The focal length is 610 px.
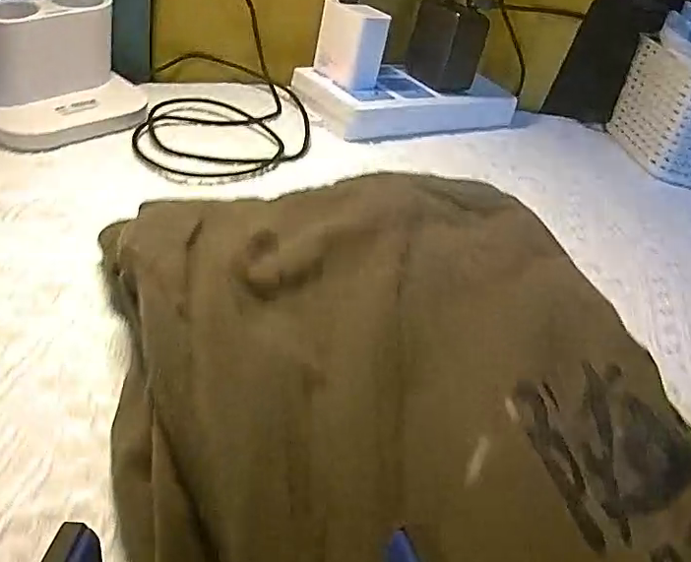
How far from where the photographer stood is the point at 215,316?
0.630ft

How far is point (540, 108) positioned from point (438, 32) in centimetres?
17.1

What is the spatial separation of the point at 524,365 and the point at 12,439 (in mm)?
189

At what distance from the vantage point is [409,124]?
42.2 centimetres

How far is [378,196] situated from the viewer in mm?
287

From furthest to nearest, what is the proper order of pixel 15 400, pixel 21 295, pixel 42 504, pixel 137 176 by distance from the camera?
pixel 137 176, pixel 21 295, pixel 15 400, pixel 42 504

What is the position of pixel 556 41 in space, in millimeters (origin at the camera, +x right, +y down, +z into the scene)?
(191, -216, 487)

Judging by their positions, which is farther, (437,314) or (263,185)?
(263,185)

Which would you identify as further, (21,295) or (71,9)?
(71,9)

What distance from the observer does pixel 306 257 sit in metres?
0.24

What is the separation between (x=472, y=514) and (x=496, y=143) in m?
0.35

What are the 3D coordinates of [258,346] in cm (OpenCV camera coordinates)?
(-2.7, 2.1, 18.9)

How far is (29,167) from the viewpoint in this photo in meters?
0.29

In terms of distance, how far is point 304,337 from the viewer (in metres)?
0.20

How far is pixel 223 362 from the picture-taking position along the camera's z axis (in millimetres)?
180

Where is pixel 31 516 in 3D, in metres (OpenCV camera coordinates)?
(-0.095, 0.070, 0.156)

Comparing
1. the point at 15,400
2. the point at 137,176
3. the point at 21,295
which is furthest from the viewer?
the point at 137,176

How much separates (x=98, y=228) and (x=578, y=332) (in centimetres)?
22.0

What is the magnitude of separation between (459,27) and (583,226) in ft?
0.54

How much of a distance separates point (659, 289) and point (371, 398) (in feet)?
0.86

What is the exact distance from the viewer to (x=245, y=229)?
0.23 meters

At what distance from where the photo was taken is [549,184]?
43.0cm

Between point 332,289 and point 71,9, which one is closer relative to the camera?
point 332,289
